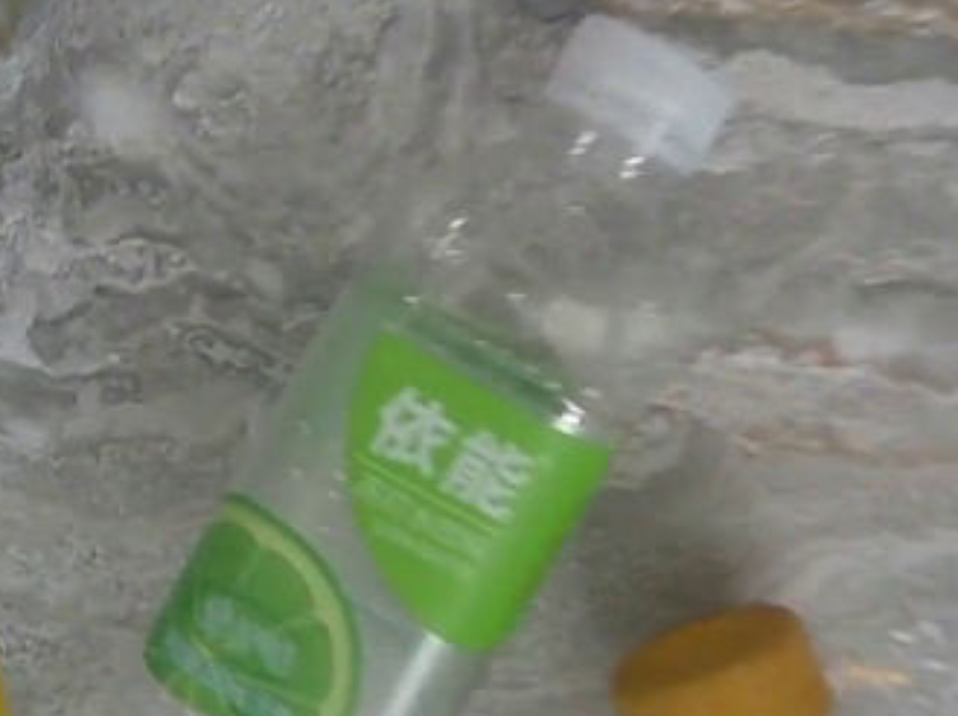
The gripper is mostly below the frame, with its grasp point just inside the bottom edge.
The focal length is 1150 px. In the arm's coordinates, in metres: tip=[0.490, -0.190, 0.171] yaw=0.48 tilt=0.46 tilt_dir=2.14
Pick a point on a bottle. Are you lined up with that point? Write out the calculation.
Bottle: pixel (417, 475)
Going straight down, the gripper lands at: (595, 488)
Gap right in the image: about -0.029 m
Gap up in the image: about 0.004 m
Image right, in the arm's axes = (cos(yaw), sin(yaw)) = (cos(0.48), sin(0.48)) = (0.887, 0.462)
Image up, in the arm's axes = (-sin(yaw), cos(yaw)) = (-0.462, 0.887)
Move = gap right * image right + gap up * image up = -0.029 * (0.887, 0.462) + 0.004 * (-0.462, 0.887) = (-0.028, -0.010) m
Goal = tip + move = (0.490, -0.190) + (-0.028, -0.010) = (0.462, -0.200) m
Length of the move = sqrt((-0.028)^2 + (-0.010)^2) = 0.030 m
Lined up (within 0.02 m)? 0.030 >= 0.02, so no
